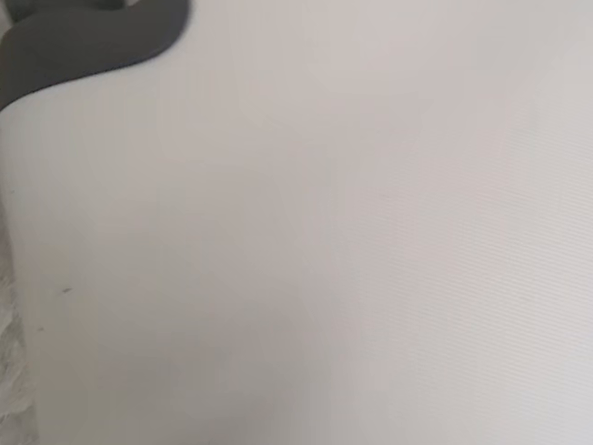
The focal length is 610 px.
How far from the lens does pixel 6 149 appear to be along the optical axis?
0.608ft

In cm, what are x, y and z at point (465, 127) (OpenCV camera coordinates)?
(5.2, -2.7, 18.4)

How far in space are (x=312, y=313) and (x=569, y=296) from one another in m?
0.07

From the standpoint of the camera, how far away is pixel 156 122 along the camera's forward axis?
18.3 cm

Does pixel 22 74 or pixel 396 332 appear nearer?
pixel 396 332

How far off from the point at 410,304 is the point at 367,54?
0.243 feet

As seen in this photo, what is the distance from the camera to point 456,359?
16.7cm

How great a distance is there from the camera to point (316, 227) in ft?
0.58

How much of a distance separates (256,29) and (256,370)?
0.10 metres

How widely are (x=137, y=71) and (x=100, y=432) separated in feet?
0.32

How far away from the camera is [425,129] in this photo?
7.24 inches

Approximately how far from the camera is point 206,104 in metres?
0.18

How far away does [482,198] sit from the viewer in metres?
0.18

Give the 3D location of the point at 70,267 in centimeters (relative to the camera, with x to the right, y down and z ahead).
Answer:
(-6.3, 1.1, 17.4)

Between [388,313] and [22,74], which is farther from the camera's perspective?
[22,74]

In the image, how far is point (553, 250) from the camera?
0.17m

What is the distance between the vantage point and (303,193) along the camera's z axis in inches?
7.03

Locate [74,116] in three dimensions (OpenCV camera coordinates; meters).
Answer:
(-0.067, -0.030, 0.184)

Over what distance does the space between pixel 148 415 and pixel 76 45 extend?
10.7 cm

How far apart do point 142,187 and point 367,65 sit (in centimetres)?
7.7
